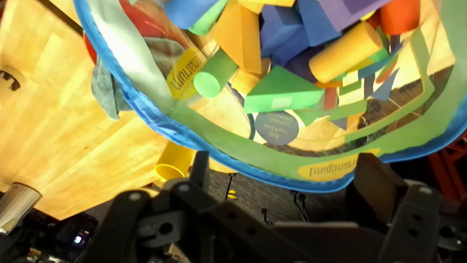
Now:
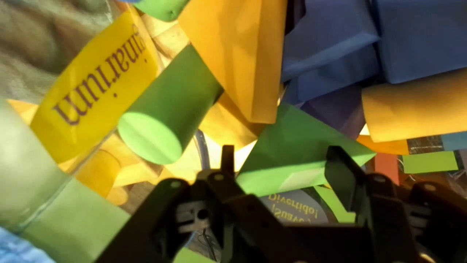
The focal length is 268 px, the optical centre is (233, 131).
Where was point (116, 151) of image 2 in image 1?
hidden
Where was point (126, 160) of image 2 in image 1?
hidden
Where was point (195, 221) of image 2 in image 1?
on the gripper
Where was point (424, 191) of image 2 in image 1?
on the gripper
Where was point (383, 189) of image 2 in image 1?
on the gripper
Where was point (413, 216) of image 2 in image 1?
on the gripper
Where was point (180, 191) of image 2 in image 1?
on the gripper
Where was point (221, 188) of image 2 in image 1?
on the gripper
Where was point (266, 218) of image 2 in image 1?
on the gripper
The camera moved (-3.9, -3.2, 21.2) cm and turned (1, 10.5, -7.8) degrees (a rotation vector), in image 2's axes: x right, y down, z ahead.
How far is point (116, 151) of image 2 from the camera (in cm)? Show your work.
Same point in image 1: hidden, so can't triangulate
Depth ≈ 51.4 cm
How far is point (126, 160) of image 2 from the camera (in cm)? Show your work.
Same point in image 1: hidden, so can't triangulate
Depth ≈ 52.7 cm
